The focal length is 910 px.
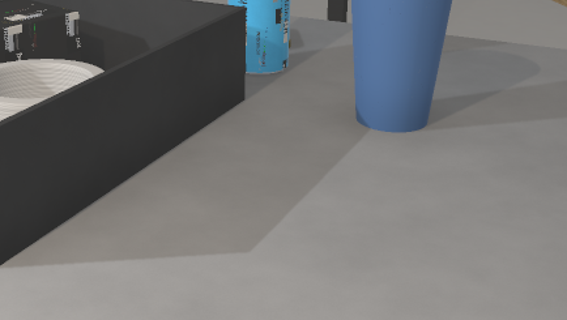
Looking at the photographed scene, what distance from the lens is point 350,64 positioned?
2.683 ft

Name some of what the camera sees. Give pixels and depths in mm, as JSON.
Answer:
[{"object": "cup", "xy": [399, 38], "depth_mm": 632}]

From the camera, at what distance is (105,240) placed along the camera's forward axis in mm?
498

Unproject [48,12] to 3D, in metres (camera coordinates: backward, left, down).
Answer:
(-0.689, 0.181, -0.114)

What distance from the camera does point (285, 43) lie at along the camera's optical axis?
2.543 feet

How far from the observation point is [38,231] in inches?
19.45

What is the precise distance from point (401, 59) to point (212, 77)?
0.444 feet

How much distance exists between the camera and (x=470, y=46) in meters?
0.89

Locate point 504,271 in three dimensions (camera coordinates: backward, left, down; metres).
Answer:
(-0.487, -0.114, 0.057)

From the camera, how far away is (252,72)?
77.1 centimetres

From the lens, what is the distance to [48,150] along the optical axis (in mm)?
489

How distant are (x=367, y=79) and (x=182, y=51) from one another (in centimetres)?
13.7

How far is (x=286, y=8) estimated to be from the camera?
0.76 meters
